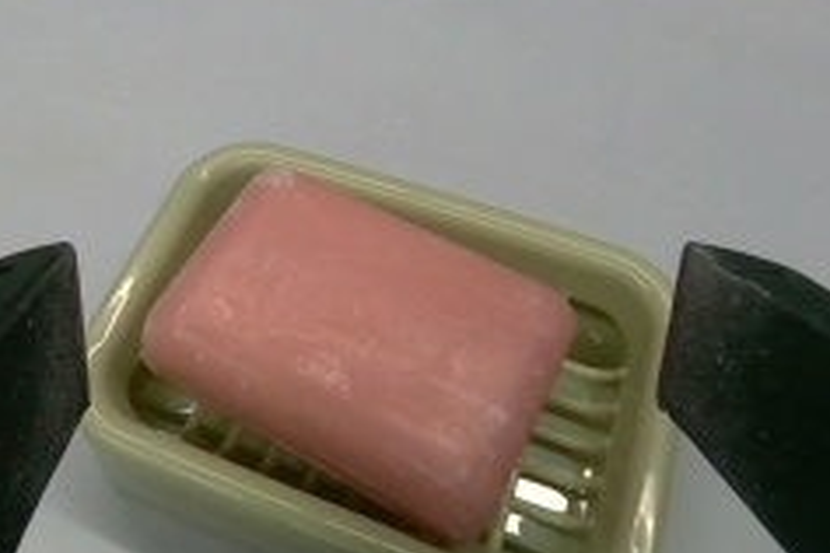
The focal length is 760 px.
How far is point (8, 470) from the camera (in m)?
0.077
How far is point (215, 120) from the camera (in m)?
0.238
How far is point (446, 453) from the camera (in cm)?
13.8
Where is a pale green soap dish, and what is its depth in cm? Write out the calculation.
Location: (604, 537)
Edges: (121, 275), (667, 493)
Apparent size = sqrt((667 - 121)^2 + (493 - 275)^2) = 588 px
True size ≈ 12.1 cm
Depth = focal length * true size / apparent size = 760 * 12.1 / 588 = 15.6 cm
